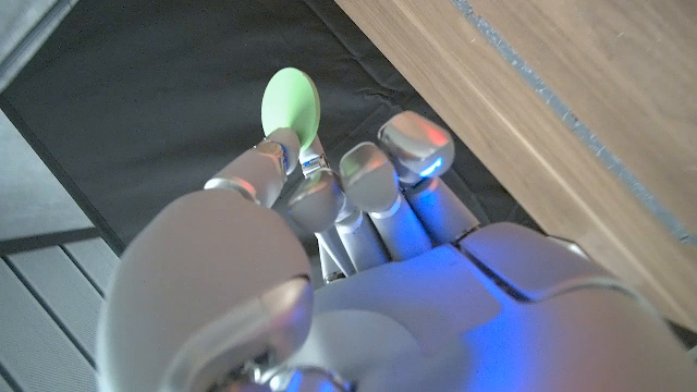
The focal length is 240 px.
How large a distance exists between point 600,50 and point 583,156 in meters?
0.14

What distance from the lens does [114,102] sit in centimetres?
65.9

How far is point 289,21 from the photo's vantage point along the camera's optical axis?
60.0cm

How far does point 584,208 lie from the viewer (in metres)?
0.37

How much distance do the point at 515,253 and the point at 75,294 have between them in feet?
6.18

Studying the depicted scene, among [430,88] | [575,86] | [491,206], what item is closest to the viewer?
[575,86]

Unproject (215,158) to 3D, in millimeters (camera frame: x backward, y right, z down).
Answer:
(-645, -341, -108)

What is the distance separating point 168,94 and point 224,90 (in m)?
0.16

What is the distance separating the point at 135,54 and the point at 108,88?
0.12 metres

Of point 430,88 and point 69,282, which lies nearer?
point 430,88

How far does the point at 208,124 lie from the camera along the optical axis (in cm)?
63.9

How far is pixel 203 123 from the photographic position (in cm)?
64.1

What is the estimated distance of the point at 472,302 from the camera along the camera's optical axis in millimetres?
60

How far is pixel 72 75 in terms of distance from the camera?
666 millimetres

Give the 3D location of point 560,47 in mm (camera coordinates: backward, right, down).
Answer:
(-243, 218, -143)

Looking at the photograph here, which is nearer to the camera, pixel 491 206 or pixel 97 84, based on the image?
pixel 491 206

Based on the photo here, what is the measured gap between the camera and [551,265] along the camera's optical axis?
0.201 ft

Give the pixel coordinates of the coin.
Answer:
[291, 106]
